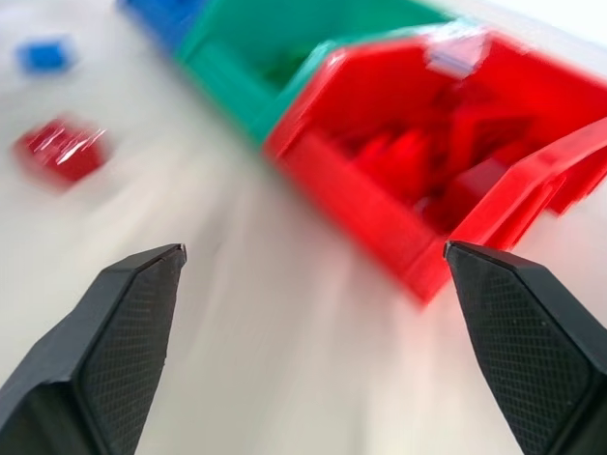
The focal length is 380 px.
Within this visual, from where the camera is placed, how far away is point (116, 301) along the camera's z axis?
0.215ft

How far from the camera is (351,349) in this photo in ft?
0.56

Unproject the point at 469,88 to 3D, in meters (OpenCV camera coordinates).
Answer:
(0.115, -0.096, 0.263)

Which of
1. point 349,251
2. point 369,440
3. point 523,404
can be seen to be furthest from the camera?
point 349,251

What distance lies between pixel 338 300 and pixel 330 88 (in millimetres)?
107

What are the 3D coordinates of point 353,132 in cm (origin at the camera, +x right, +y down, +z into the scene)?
(2.9, -5.6, 22.4)

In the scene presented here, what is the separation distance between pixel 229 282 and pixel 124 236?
0.212 ft

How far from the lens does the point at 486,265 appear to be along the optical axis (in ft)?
0.27

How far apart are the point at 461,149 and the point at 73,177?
22.6 cm

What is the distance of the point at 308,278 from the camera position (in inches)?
7.62

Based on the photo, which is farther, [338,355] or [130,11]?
[130,11]

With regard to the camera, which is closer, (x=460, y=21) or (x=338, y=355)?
(x=338, y=355)

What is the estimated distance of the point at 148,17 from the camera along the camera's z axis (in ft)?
0.94

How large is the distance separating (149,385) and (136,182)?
178 millimetres

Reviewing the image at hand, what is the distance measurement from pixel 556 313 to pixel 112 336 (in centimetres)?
7.4

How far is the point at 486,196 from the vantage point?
151 millimetres

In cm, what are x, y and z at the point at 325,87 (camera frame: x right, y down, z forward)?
(1.1, -7.1, 19.2)

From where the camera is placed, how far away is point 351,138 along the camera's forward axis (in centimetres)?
22.0

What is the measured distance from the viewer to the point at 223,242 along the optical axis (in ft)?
0.67

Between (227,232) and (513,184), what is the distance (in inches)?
5.46

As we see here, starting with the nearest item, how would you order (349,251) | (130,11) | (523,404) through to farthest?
(523,404) < (349,251) < (130,11)

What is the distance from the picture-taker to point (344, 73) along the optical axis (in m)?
0.19

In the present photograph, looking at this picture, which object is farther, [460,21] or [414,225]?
[460,21]
